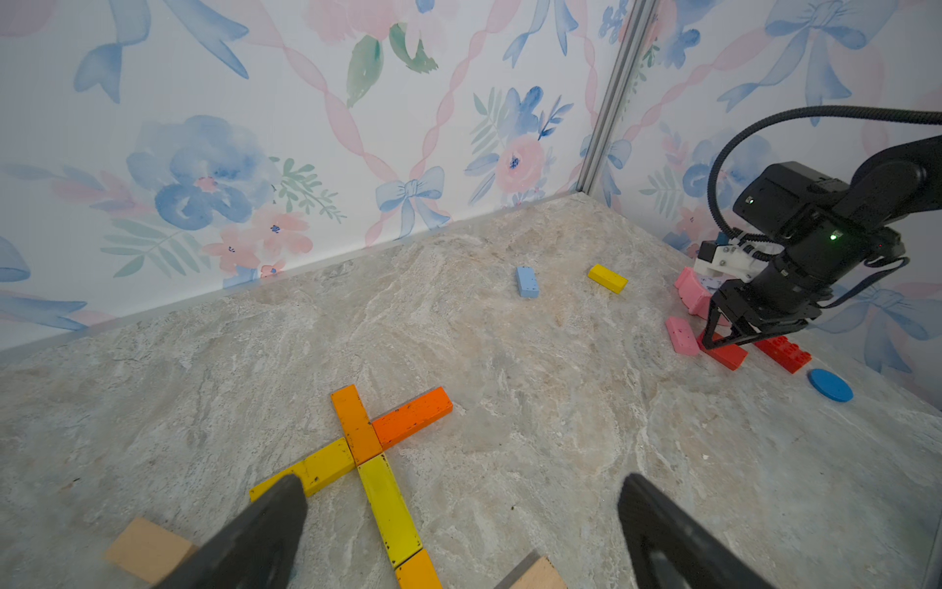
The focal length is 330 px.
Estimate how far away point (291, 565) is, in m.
0.087
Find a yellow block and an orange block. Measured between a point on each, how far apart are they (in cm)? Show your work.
Yellow block: at (394, 520), depth ≈ 29.9 cm
Orange block: at (430, 408), depth ≈ 37.6 cm
Difference in the image plane ≈ 7.5 cm
Depth difference = 37.6 - 29.9 = 7.7 cm
Total distance = sqrt(difference in the image plane^2 + depth difference^2) = sqrt(7.5^2 + 7.7^2) = 10.7 cm
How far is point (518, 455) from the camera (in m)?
0.364
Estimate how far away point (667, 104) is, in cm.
67.7
